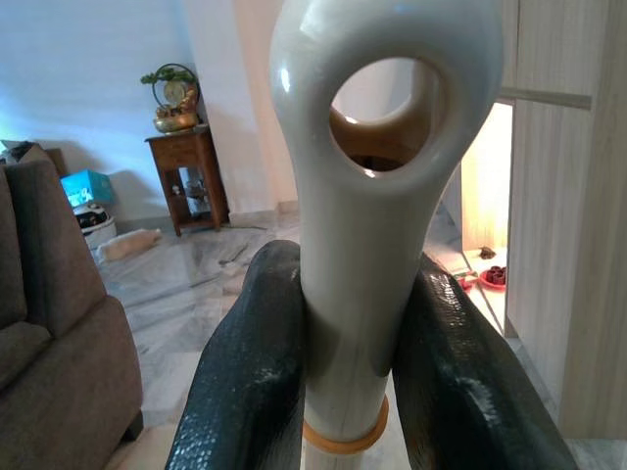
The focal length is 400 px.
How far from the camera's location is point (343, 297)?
0.07 meters

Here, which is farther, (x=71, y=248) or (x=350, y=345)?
(x=71, y=248)

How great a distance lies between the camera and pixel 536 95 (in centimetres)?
90.9

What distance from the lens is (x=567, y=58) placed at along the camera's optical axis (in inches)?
30.33

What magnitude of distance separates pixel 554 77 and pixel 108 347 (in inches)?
45.65

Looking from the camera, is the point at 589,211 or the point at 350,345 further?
the point at 589,211

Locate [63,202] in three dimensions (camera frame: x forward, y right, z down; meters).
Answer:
(0.891, -0.569, -0.068)

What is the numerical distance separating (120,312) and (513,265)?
1082 millimetres

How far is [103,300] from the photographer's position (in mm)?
971

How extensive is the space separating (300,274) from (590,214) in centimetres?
83.0

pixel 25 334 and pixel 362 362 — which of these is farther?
pixel 25 334

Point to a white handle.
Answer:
(362, 196)

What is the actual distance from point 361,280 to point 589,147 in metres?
0.82

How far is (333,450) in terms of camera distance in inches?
3.74

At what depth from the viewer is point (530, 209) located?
3.268 ft

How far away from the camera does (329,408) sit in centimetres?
8.9

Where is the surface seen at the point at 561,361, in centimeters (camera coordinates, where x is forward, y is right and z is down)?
(87.3, 54.2, 28.6)

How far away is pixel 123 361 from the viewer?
1.00m
